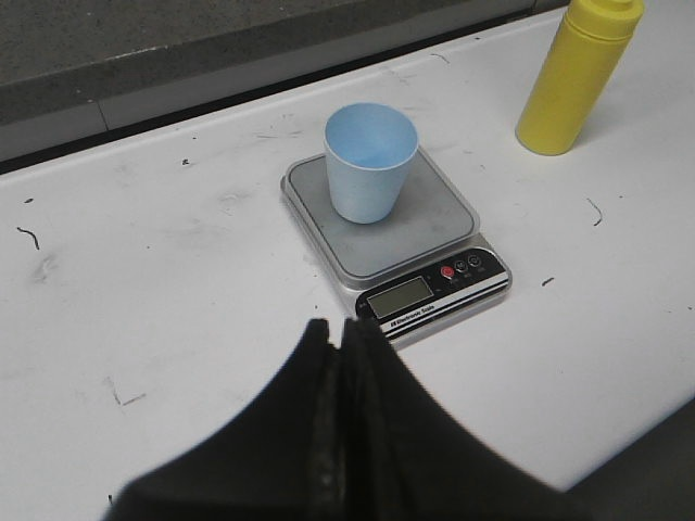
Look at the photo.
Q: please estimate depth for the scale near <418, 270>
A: 45.5 cm
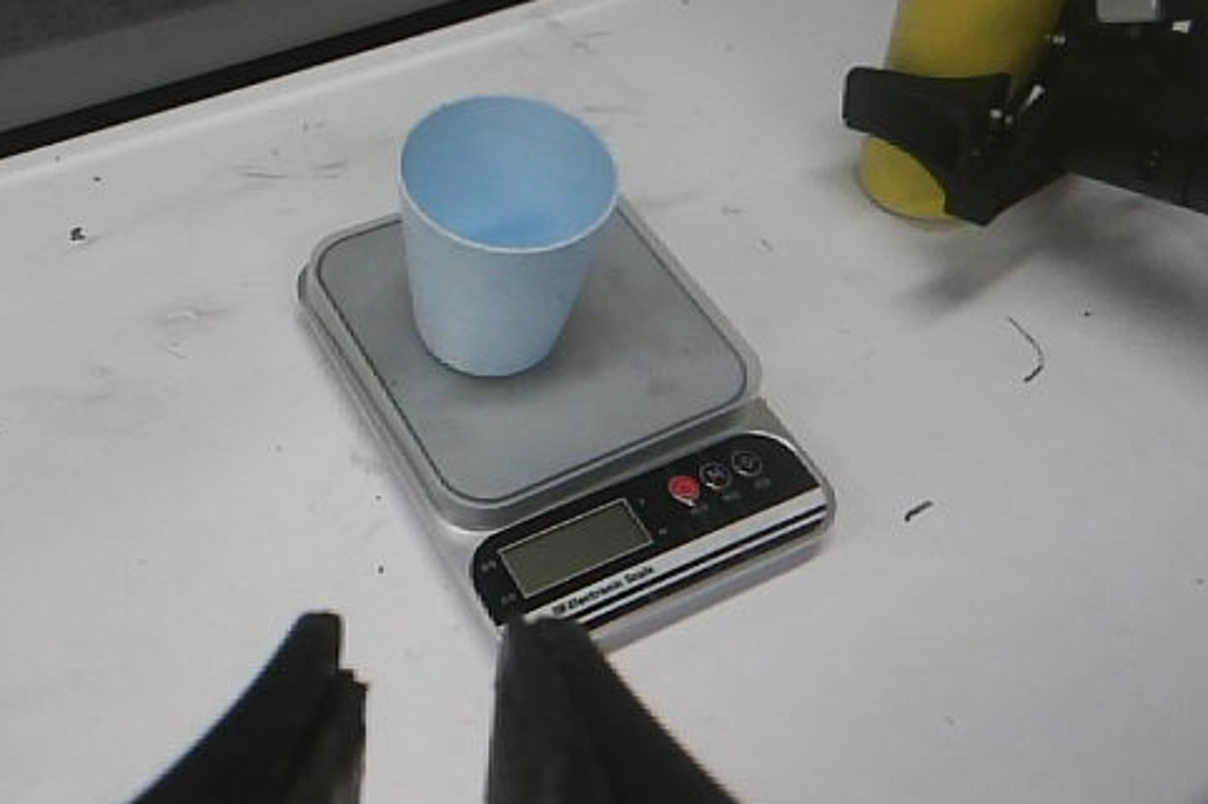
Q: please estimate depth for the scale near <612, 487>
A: 45.3 cm
